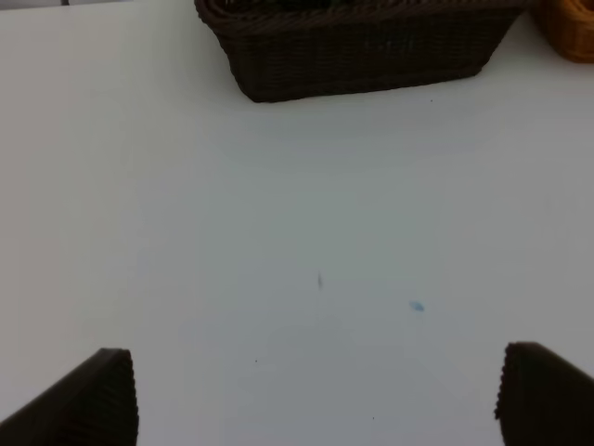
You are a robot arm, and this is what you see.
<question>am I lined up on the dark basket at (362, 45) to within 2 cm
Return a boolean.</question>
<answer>False</answer>
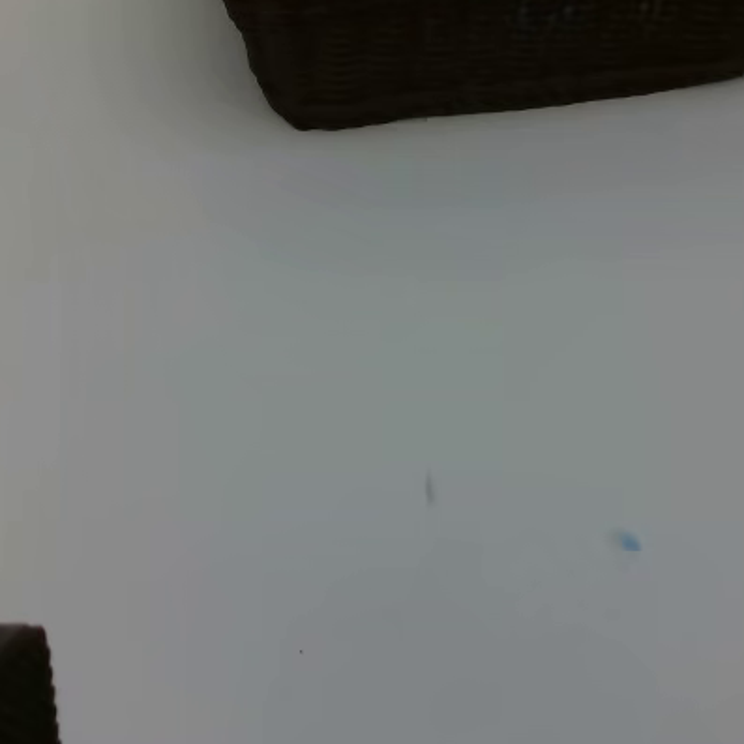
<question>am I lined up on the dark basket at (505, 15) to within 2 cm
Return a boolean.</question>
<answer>False</answer>
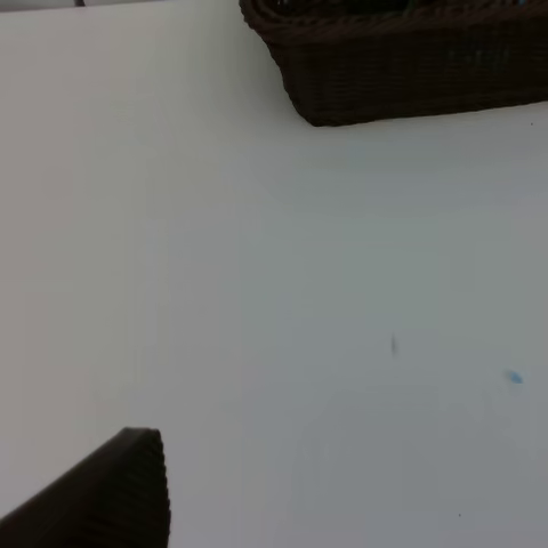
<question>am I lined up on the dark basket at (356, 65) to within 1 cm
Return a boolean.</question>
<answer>False</answer>
